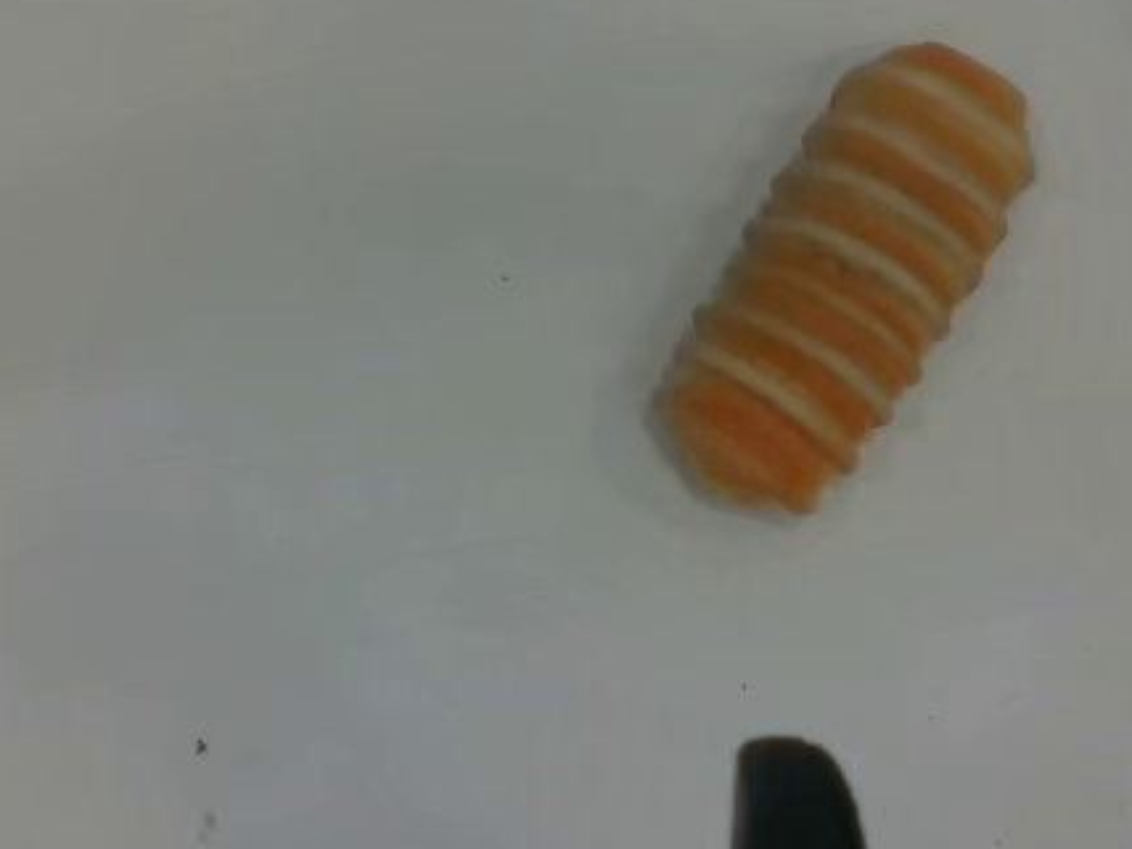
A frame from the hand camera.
Would you mind estimating how wide the bread is? I need it in meters. Digits only.

0.063

What is the Euclidean distance between the bread seen at (845, 279) and the white tabletop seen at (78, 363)? I need it in meters. Digits only.

0.227

Give me the longest visible dimension of the bread. I need it in meters. Digits only.

0.148

